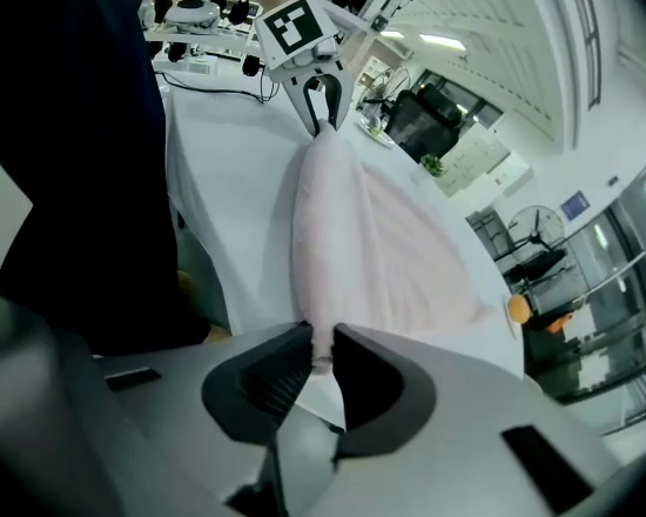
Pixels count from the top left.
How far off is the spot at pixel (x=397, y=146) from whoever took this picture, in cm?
54.3

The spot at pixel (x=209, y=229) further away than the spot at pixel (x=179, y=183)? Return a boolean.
False

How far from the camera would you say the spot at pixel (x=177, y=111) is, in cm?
16.8

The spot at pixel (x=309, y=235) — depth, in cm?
14.0

